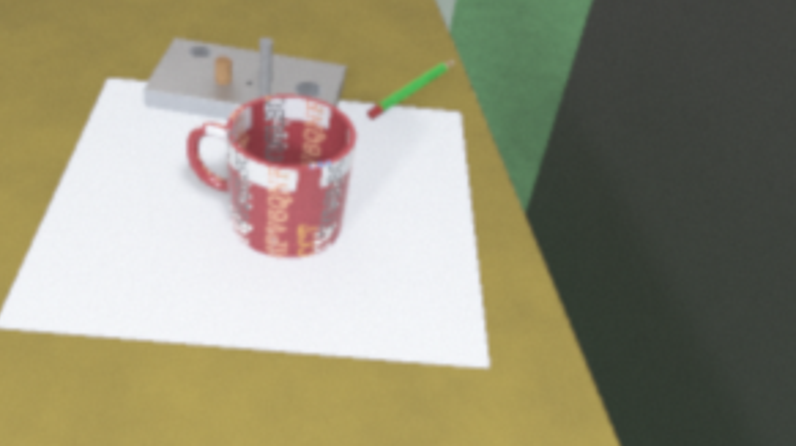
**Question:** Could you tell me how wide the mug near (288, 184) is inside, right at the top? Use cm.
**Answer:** 7.7 cm.

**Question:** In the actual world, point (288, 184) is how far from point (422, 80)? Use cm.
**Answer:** 26.8 cm.

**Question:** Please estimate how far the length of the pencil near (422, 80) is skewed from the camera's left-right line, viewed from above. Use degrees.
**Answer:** 54 degrees.

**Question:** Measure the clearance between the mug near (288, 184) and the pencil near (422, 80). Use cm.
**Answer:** 11.1 cm.

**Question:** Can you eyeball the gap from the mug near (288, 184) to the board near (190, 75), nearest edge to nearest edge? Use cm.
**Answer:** 7.1 cm.

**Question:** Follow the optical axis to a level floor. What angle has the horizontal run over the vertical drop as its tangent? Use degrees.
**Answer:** 50 degrees.

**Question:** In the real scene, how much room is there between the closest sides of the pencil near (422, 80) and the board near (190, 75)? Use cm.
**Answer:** 2.6 cm.

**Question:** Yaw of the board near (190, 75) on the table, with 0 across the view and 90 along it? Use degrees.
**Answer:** 6 degrees.

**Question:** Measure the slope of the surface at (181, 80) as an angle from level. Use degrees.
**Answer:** 1 degree.

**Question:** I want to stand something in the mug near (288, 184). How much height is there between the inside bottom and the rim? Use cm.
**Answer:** 7.3 cm.

